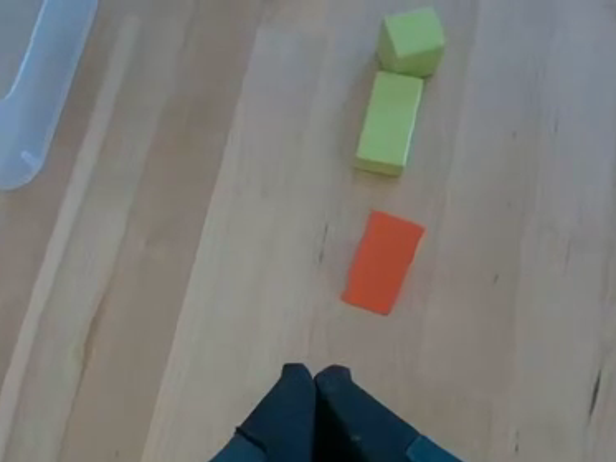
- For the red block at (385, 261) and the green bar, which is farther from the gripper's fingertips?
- the green bar
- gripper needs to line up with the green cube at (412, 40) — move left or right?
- right
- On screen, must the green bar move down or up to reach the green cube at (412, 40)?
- up
